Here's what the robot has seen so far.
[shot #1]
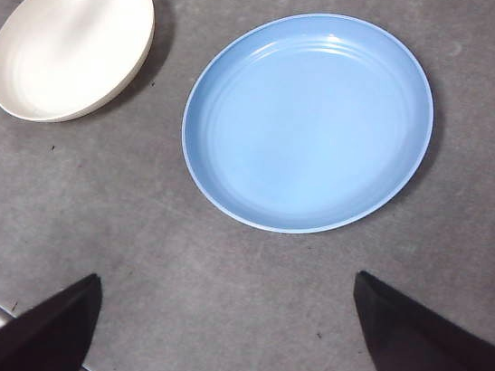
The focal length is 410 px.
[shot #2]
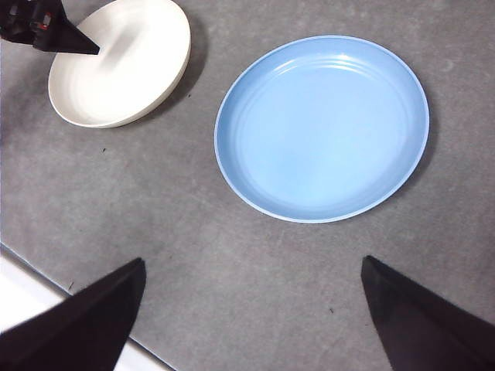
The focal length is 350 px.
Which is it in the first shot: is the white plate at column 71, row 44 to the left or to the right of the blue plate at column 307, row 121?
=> left
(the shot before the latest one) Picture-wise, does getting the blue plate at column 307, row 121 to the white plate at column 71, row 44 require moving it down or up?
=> up
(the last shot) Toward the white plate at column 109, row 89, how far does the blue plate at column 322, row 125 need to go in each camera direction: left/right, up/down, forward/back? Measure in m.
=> 0.252 to the left, then 0.062 up, then 0.095 forward
